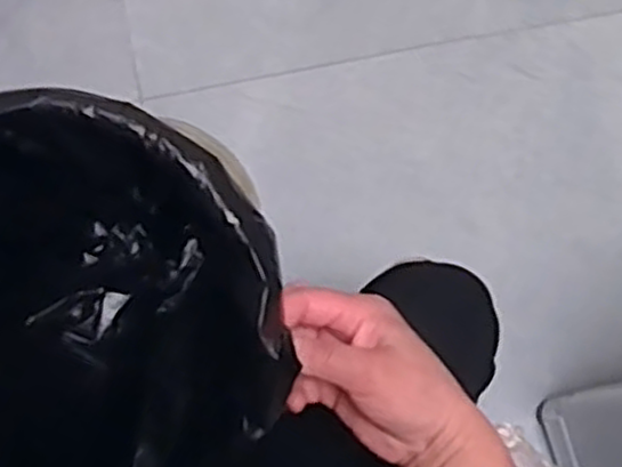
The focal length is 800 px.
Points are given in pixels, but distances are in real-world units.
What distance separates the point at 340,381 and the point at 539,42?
91.5 cm

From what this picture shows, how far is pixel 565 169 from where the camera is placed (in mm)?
1162

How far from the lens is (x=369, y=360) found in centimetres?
43.2

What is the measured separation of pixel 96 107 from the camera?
397 mm

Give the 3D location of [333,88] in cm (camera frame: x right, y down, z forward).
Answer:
(3.1, -20.7, 114.1)

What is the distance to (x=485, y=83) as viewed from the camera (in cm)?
118.1

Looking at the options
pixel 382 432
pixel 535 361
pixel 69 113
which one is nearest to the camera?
pixel 69 113

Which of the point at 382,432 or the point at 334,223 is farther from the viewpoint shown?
the point at 334,223

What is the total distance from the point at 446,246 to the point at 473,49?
308 mm

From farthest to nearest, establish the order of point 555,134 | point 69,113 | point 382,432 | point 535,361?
point 555,134
point 535,361
point 382,432
point 69,113

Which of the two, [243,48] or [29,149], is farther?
[243,48]

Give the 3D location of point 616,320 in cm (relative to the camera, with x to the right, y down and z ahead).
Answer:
(38.6, 10.9, 107.0)

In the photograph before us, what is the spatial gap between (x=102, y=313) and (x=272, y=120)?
0.567m

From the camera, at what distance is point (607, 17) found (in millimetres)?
1219

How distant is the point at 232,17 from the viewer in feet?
3.778

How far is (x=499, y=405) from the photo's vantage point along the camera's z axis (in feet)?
3.465

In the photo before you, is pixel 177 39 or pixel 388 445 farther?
pixel 177 39

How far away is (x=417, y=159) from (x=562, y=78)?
0.821 ft

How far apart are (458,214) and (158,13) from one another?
0.516 meters

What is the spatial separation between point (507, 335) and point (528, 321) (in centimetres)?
3.2

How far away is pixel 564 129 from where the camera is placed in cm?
117.9

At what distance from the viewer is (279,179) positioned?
1.088 meters

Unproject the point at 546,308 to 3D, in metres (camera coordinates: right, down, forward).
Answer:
(0.299, 0.095, 1.068)
